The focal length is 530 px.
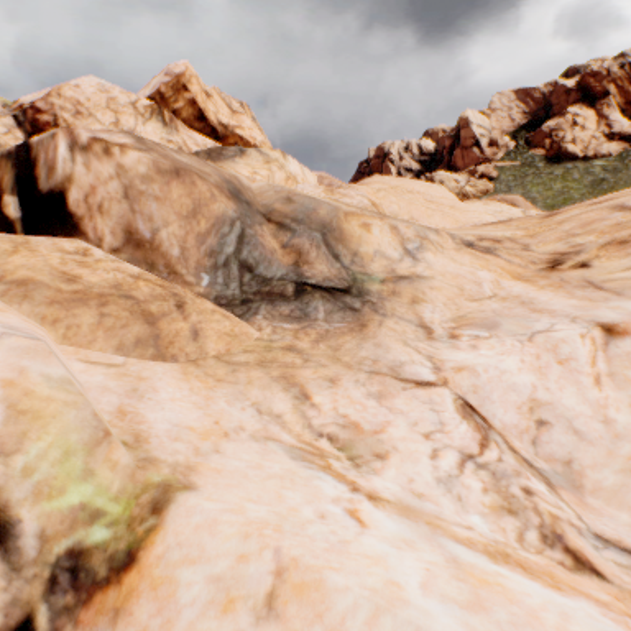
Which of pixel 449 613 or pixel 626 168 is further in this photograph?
pixel 626 168

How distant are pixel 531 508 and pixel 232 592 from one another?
356cm

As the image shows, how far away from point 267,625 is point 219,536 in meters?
0.90

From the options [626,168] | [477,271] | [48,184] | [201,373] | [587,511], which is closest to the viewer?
[587,511]

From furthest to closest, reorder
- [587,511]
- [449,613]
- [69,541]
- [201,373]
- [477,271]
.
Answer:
[477,271] > [201,373] > [587,511] > [69,541] > [449,613]

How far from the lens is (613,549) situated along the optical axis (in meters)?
5.67

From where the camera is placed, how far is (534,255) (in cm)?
1424

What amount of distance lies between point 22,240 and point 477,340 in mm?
8349

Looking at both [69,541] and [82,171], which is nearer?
[69,541]

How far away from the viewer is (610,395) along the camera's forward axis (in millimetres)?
8257

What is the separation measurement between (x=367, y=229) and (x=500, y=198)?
91.7 feet

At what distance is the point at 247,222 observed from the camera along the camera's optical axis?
11.2 meters

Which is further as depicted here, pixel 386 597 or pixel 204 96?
pixel 204 96

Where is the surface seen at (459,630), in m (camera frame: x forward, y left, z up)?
(3.58, -1.01, -2.21)

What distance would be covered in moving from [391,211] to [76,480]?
22.9 m

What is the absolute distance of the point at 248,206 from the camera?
12050 millimetres

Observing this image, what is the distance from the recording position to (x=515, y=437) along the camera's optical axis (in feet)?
24.9

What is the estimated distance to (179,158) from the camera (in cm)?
1134

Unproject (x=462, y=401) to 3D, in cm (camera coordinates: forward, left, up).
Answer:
(777, -219, -130)

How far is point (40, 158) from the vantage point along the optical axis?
9.78 m

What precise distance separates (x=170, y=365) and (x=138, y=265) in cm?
292

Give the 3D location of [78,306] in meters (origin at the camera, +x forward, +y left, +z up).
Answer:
(8.37, 3.77, 0.13)

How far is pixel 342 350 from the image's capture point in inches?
350
